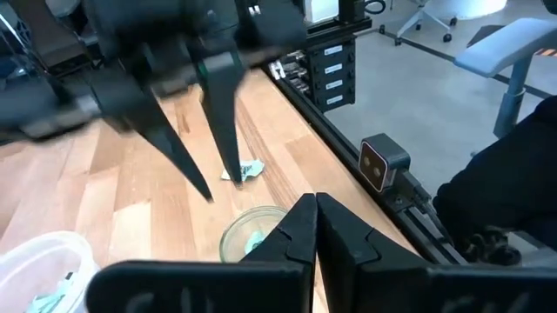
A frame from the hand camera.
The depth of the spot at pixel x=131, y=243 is 0.32 meters.
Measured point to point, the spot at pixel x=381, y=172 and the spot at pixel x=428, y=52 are 2.81 meters apart.
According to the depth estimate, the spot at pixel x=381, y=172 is 0.28 meters from the camera.
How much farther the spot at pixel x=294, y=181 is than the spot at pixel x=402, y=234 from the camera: 0.08 meters.
